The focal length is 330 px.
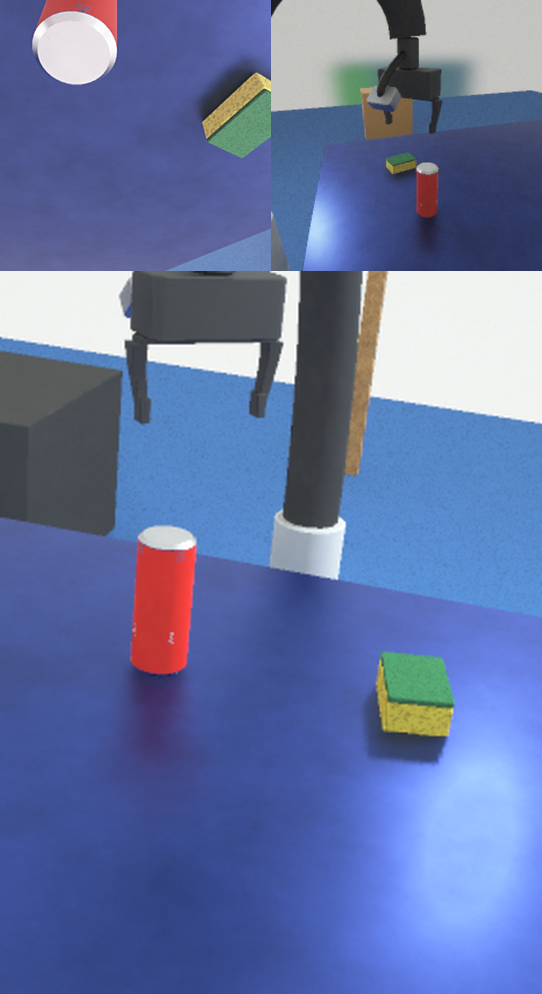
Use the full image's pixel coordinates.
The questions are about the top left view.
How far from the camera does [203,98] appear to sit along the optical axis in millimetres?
403

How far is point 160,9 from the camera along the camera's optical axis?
0.320m

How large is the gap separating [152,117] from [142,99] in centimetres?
3.3

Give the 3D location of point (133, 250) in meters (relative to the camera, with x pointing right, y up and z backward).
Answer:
(-0.005, -0.233, -0.680)

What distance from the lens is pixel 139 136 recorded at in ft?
1.461

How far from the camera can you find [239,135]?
0.400m

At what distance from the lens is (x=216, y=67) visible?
0.372 m

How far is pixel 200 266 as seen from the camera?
2635 millimetres

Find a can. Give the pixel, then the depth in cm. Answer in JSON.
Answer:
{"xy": [79, 20], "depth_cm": 18.5}

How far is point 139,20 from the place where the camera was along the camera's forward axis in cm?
32.7

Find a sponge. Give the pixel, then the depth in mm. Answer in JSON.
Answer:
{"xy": [250, 116], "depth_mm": 378}

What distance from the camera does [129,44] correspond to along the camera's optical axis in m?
0.346

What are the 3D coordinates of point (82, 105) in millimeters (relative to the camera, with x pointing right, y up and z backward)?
(-66, 38, -402)

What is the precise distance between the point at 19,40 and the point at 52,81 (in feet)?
0.197
